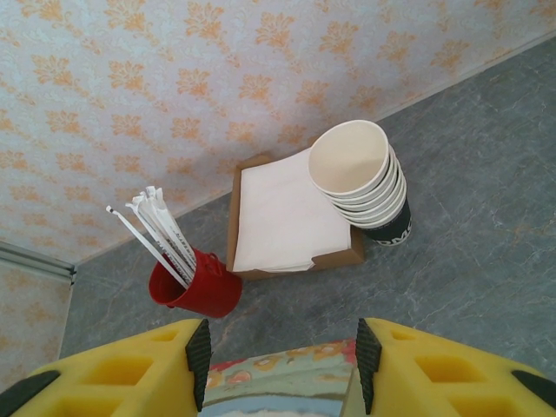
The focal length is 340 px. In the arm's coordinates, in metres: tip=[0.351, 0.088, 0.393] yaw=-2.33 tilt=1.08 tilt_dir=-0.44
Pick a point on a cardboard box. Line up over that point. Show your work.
Cardboard box: pixel (354, 255)
Where the gripper would land: (454, 390)
Gap right in the picture ≈ -0.085 m
Gap up in the picture ≈ 0.165 m
Picture right, in the arm's axes = (cos(yaw), sin(yaw)) = (cos(-2.33), sin(-2.33)) = (-0.688, -0.725)
Picture up, in the arm's axes = (-sin(yaw), cos(yaw)) = (0.725, -0.688)
Move = gap right × picture right + gap up × picture up = -0.085 × (-0.688, -0.725) + 0.165 × (0.725, -0.688) = (0.178, -0.052) m
New position = tip + move = (0.351, 0.088) + (0.178, -0.052) = (0.529, 0.036) m
Distance to move = √(0.178² + (-0.052)²) = 0.185 m
Lined up before moving (within 0.02 m)? 0.185 ≥ 0.02, so no
